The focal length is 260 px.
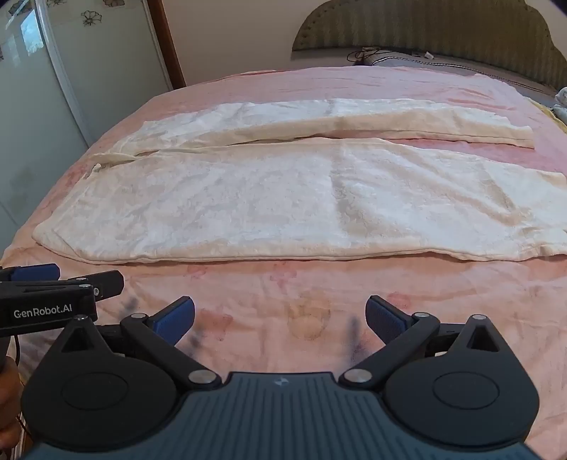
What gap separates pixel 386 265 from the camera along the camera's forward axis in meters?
0.178

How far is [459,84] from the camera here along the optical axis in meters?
0.502

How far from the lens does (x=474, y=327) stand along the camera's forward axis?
0.229ft

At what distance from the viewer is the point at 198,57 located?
1322mm

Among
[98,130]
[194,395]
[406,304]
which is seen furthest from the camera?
[98,130]

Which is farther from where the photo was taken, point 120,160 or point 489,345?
point 120,160

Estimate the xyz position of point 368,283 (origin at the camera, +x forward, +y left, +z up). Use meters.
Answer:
(0.171, -0.056, -0.031)

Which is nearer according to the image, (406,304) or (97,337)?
(97,337)

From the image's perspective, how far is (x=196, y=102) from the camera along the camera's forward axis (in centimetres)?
57.4

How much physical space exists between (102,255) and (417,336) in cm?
27.5

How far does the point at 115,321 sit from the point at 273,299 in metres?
0.132

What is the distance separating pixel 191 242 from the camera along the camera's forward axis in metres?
0.219

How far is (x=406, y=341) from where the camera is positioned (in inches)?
2.81

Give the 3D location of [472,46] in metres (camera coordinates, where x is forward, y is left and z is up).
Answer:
(0.941, -1.090, 1.101)

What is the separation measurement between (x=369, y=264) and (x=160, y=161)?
1.006 feet

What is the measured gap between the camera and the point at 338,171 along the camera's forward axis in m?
0.266

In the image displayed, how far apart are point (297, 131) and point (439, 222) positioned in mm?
216

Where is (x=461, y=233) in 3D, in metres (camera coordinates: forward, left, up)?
(0.181, -0.143, 0.003)

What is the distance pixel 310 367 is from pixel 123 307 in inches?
6.10

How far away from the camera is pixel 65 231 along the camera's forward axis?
27.4cm

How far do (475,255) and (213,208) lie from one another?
0.233 meters

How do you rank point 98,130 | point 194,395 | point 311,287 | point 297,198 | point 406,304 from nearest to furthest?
1. point 194,395
2. point 406,304
3. point 311,287
4. point 297,198
5. point 98,130

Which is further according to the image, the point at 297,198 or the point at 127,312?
the point at 297,198
